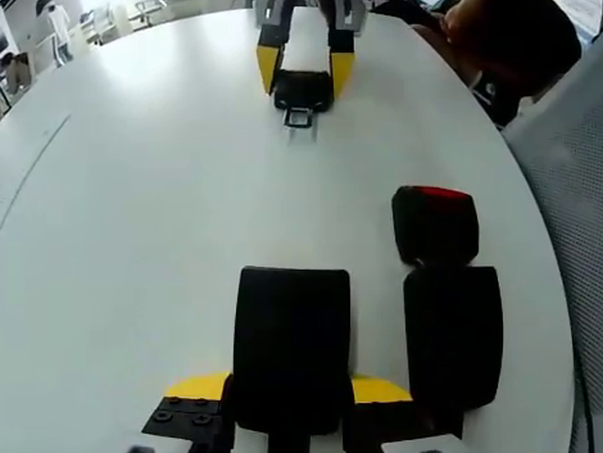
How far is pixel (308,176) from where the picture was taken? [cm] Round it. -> Approx. 18 centimeters
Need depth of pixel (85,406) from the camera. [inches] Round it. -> Approx. 4 inches
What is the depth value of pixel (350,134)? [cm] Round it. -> Approx. 21 centimeters
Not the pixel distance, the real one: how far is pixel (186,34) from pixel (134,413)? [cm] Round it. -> Approx. 55 centimeters
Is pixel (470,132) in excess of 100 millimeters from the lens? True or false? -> True
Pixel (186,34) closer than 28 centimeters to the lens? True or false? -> False
